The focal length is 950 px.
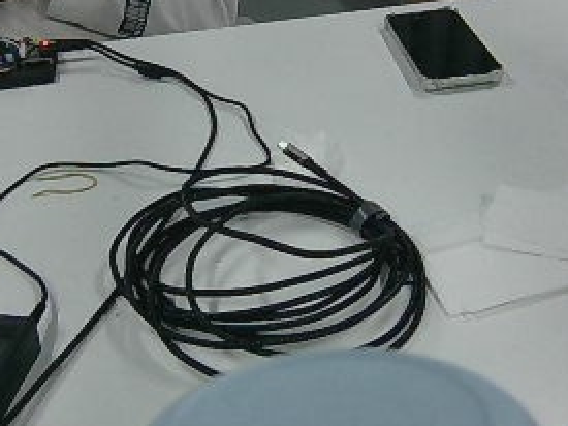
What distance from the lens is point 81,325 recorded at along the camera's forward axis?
0.671m

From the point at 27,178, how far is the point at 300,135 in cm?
24.3

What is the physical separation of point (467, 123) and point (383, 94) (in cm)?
9.4

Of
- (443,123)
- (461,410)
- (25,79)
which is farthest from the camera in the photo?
(25,79)

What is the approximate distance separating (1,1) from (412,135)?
0.612 m

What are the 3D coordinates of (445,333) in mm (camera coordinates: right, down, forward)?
(107, 80, 641)

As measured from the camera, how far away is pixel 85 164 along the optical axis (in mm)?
843

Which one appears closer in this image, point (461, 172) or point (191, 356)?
point (191, 356)

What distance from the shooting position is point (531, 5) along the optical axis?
1049 mm

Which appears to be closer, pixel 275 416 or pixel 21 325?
pixel 275 416

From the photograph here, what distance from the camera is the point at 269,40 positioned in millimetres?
1021

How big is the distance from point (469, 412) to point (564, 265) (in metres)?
0.578

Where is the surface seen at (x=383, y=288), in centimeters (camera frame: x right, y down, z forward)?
(6.9, 5.2, 67.2)

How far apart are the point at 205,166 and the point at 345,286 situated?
219 millimetres

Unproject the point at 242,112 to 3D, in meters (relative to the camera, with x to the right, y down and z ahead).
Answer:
(-0.039, -0.095, 0.900)

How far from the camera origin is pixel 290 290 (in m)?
0.681

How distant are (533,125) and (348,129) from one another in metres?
0.164

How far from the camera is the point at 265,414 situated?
139 mm

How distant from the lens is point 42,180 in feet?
2.709

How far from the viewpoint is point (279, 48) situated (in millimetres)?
1005

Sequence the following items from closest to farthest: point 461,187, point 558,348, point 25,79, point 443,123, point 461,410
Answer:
point 461,410 → point 558,348 → point 461,187 → point 443,123 → point 25,79

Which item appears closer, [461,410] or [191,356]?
[461,410]

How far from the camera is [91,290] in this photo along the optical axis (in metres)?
0.701
